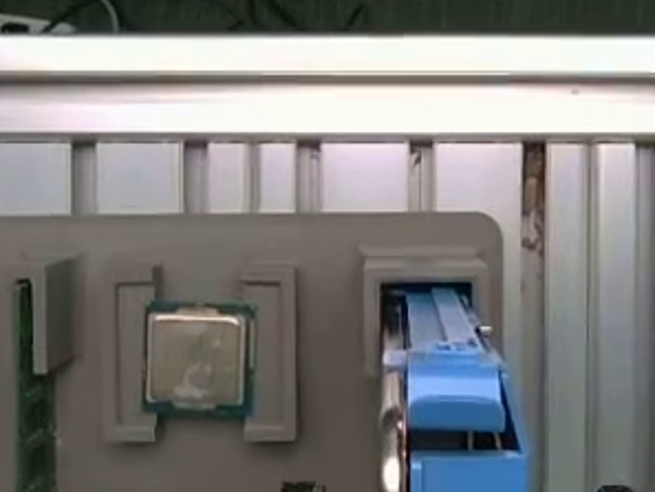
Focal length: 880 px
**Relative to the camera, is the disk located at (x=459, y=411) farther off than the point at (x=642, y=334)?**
Nope.

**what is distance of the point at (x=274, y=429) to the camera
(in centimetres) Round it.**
~30 cm.

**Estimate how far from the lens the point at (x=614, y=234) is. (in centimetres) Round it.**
~30 cm.

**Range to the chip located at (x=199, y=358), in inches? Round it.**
~12 in.

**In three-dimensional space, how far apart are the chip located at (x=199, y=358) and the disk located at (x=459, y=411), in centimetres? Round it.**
~17 cm.

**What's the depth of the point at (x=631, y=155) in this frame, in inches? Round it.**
~12 in.

